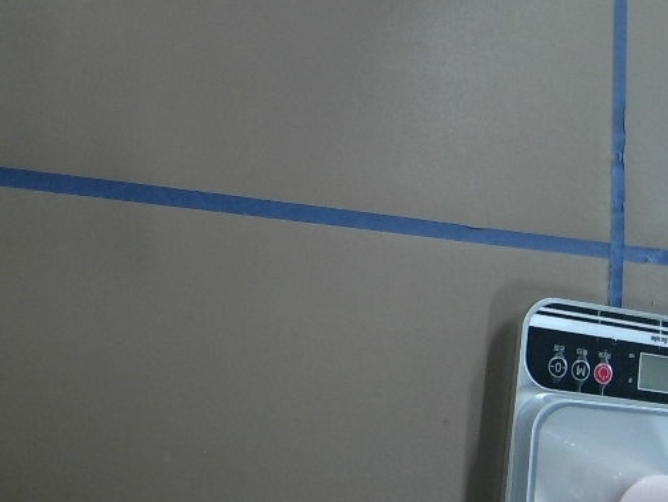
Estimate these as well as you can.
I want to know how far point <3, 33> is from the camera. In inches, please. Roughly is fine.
Approx. 12 inches.

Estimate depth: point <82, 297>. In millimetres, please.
Approx. 311 millimetres.

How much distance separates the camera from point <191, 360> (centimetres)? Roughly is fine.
Approx. 32 centimetres.

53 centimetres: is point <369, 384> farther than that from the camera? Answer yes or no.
No.

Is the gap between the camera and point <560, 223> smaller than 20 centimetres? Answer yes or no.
No.

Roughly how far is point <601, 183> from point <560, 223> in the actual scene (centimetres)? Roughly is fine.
Approx. 4 centimetres.

